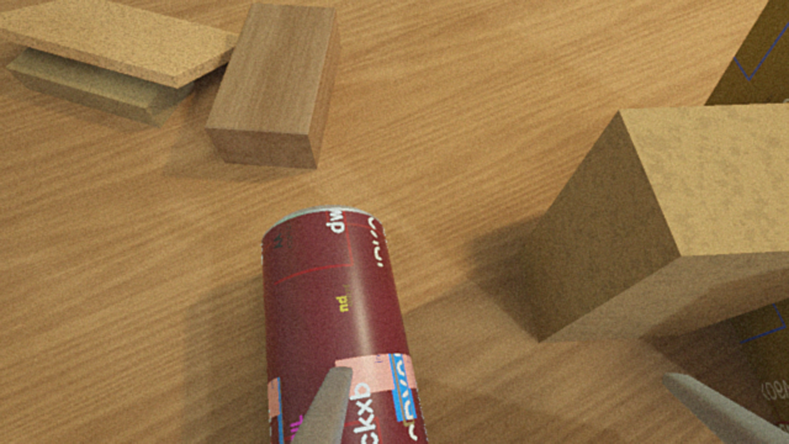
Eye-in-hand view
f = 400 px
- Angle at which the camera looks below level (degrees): 62°
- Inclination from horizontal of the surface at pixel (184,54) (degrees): 21°
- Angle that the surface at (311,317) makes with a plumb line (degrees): 78°
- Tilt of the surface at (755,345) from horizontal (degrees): 75°
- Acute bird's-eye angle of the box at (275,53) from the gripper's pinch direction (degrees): 87°
